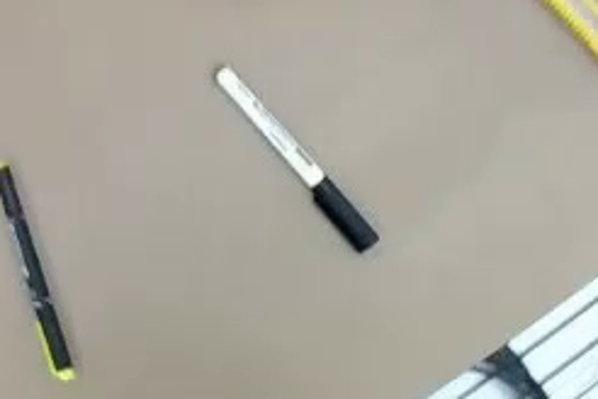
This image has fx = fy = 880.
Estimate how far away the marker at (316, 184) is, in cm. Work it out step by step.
True span ≈ 13.6 cm
Endpoints: (218, 70), (371, 247)
Span in pixels = √((371 - 218)² + (247 - 70)²) = 234 px
Distance from the camera = focal length · true span / span in pixels = 880 · 13.6 / 234 = 51.1 cm
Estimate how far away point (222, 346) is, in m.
0.515
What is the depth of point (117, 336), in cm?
51.3
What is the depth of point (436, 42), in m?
0.519
